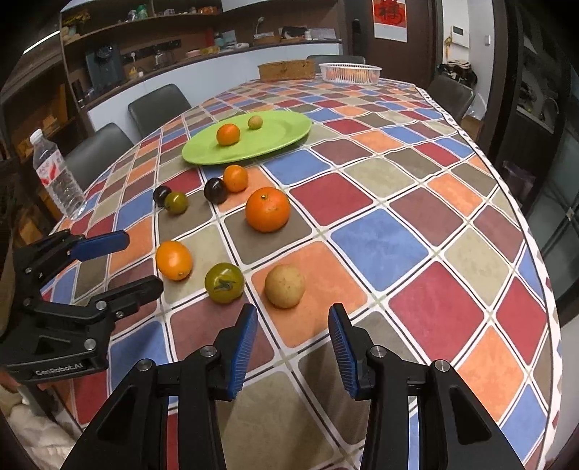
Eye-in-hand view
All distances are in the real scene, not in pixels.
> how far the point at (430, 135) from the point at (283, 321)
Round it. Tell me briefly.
Somewhere around 42 centimetres.
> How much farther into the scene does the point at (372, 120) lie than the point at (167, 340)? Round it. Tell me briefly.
23 centimetres more distance.
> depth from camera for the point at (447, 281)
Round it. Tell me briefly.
About 15 centimetres from the camera.
